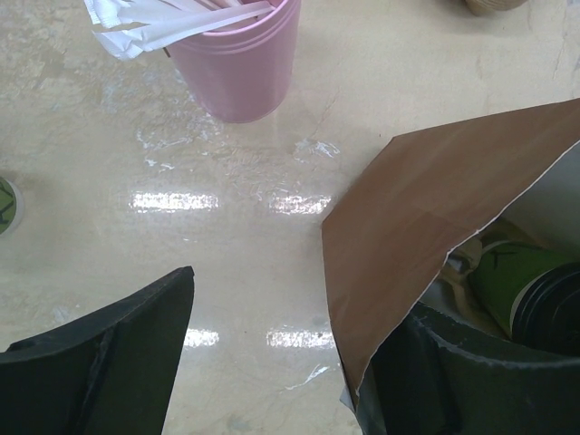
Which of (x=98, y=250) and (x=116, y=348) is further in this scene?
(x=98, y=250)

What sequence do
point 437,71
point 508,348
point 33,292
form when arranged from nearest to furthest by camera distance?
1. point 508,348
2. point 33,292
3. point 437,71

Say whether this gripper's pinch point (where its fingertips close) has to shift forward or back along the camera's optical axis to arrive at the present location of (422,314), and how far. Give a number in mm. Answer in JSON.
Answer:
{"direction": "back", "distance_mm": 53}

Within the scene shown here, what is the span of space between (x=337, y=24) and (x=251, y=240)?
244mm

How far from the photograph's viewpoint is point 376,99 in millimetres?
369

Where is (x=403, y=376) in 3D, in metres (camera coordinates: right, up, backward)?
(0.029, -0.042, -0.094)

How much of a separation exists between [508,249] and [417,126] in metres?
0.158

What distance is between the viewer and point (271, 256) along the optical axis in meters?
0.353

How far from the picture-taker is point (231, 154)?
13.98 inches

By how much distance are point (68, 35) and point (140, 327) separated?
38.0cm

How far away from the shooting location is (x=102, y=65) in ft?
1.151

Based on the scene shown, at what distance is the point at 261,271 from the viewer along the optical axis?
352 millimetres

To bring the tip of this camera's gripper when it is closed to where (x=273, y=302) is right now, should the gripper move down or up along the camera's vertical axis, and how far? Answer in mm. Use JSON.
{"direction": "down", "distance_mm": 57}

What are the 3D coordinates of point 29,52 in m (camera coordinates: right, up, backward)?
(-0.264, 0.167, -0.347)

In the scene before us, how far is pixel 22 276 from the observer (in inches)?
13.21

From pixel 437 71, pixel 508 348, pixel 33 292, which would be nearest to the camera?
pixel 508 348

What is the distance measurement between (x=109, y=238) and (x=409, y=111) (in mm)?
331

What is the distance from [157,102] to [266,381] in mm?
299

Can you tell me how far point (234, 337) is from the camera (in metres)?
0.347

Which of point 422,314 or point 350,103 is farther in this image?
point 350,103

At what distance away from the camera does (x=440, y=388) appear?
0.070 meters

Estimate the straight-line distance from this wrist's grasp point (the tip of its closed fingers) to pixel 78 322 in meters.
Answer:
0.076

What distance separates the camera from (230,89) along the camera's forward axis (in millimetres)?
277

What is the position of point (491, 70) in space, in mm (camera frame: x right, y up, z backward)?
(212, 163, -379)

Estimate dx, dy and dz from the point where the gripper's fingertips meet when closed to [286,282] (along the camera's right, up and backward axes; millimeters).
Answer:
(-1, -37, -205)

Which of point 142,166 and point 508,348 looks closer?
point 508,348

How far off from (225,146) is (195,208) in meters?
0.069
